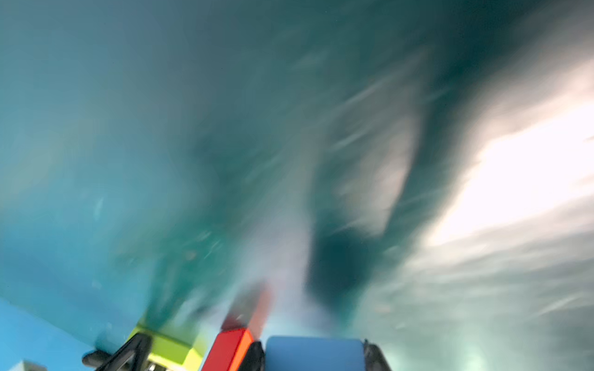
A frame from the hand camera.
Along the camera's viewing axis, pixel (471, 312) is 9.1 cm out.
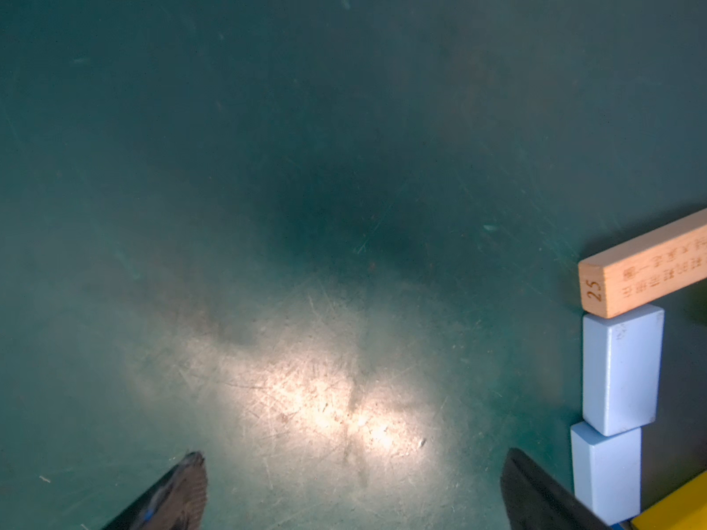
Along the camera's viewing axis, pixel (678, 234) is 13.0 cm out.
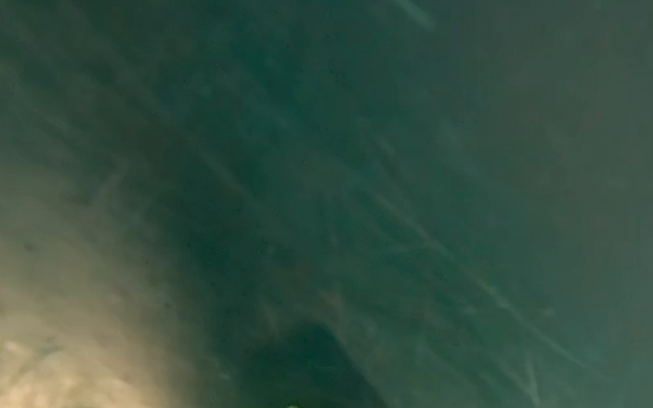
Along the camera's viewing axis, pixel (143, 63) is 7.6 cm out.
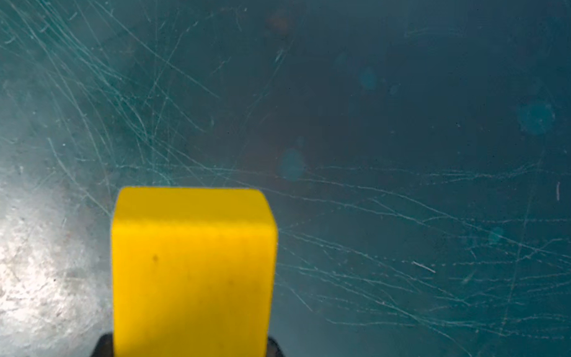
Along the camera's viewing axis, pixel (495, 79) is 21.7 cm out.
